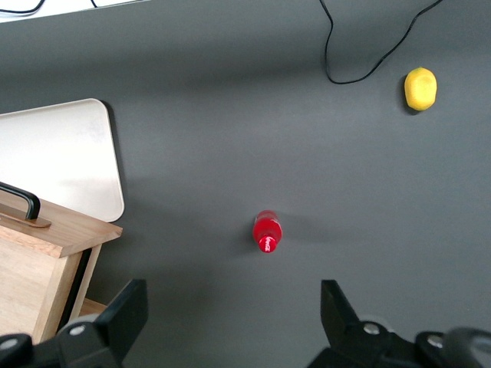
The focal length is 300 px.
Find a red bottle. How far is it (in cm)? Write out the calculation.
Position in the image: (268, 231)
Endpoints: (252, 231), (281, 231)
Size in pixels = 281 - 252 = 29 px
Real size ~ 5.0 cm
Distance = focal length * real size / size in pixels = 300 * 5.0 / 29 = 51.7 cm
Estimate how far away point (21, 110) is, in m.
0.633
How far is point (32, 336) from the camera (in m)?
0.382
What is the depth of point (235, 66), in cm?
62.1
